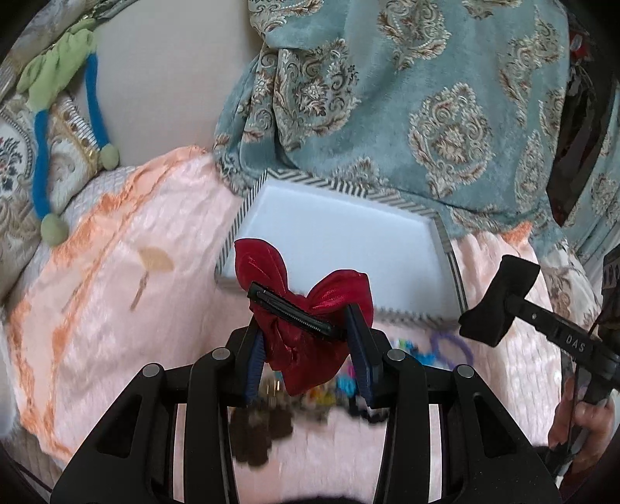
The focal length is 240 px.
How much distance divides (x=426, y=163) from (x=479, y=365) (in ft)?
1.245

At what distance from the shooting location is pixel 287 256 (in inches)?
12.80

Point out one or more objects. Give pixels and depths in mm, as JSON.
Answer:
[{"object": "black toothed clip", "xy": [294, 314], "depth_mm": 99}, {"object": "teal damask blanket", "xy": [426, 108], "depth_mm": 365}]

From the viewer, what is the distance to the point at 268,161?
431 millimetres

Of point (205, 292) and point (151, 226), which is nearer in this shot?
point (205, 292)

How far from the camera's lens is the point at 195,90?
0.393 m

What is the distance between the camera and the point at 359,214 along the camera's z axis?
1.340ft

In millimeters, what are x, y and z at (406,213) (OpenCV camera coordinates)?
(185, -76, 416)

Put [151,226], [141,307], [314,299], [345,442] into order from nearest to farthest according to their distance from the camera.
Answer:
[314,299] < [345,442] < [141,307] < [151,226]

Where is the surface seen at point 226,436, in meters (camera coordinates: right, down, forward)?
(-0.021, 0.048, 0.046)

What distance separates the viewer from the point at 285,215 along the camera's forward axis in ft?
1.235

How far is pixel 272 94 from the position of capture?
35.2 cm

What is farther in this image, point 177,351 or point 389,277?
point 389,277

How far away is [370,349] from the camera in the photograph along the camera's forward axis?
0.255ft

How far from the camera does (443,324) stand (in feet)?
0.867

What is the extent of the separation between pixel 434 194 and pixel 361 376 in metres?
0.472

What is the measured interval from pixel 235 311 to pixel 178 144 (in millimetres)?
465

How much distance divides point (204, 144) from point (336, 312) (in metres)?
0.536
